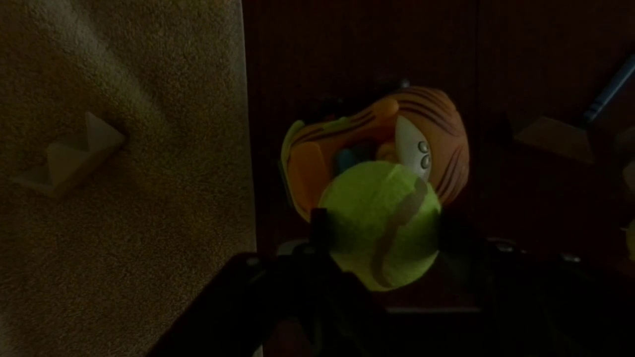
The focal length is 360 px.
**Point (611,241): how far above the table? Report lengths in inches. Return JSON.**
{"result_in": 0.0}

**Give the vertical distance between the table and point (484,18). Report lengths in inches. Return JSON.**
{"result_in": 0.0}

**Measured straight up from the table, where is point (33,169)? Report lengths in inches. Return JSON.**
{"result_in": 0.7}

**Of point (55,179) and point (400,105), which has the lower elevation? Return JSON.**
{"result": "point (55,179)"}

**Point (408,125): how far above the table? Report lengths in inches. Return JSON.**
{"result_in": 2.4}

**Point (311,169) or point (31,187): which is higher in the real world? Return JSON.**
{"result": "point (311,169)"}

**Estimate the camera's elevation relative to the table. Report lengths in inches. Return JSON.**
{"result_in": 10.3}

